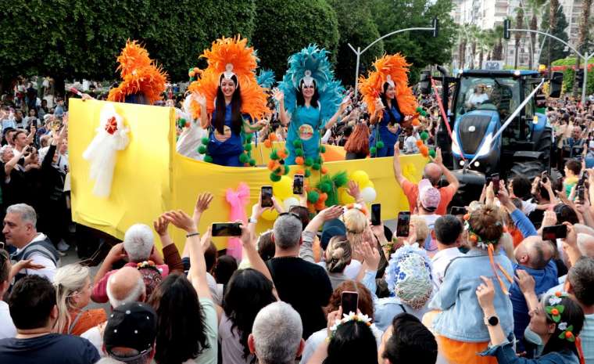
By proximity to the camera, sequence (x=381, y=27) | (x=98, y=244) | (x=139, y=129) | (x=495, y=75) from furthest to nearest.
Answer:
1. (x=381, y=27)
2. (x=495, y=75)
3. (x=98, y=244)
4. (x=139, y=129)

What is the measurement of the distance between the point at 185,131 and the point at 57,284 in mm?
5246

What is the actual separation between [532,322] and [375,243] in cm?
167

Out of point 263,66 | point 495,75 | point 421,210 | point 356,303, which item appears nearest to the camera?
point 356,303

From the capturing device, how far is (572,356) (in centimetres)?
322

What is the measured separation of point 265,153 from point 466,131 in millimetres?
3729

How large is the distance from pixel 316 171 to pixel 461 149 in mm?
4573

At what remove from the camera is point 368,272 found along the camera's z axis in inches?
165

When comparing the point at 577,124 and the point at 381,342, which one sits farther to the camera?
the point at 577,124

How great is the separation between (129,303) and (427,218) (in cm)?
316

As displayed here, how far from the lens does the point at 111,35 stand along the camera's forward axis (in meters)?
21.2

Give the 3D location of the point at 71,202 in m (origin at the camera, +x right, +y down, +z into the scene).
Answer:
(-2.81, 0.25, 8.11)

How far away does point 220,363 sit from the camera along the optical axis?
146 inches

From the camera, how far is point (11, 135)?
8.72m

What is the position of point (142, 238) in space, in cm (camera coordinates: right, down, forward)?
(-98, 36, 412)

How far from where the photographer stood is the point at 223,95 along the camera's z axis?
780 centimetres

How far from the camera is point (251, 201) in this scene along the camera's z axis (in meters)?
7.29

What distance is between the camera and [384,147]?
382 inches

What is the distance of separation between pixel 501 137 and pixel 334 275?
8520 millimetres

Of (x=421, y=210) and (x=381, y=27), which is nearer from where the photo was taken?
(x=421, y=210)

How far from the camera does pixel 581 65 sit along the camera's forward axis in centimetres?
5522

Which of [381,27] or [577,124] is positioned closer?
[577,124]

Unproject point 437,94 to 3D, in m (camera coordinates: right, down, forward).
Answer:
(2.63, -1.64, 12.22)
